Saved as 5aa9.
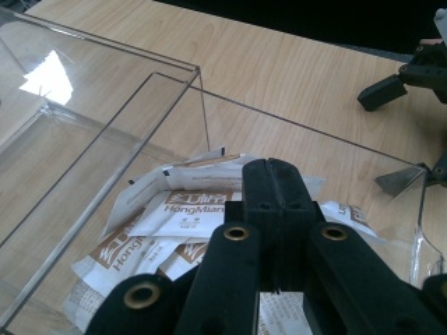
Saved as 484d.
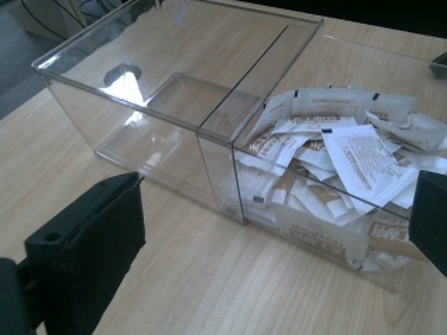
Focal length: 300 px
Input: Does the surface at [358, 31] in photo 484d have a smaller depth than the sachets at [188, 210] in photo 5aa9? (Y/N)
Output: N
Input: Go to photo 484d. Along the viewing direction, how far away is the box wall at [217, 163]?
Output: About 20.8 cm
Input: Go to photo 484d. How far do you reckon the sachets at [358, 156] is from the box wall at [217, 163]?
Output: About 9.8 cm
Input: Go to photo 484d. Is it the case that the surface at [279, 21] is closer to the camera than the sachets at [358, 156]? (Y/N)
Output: N
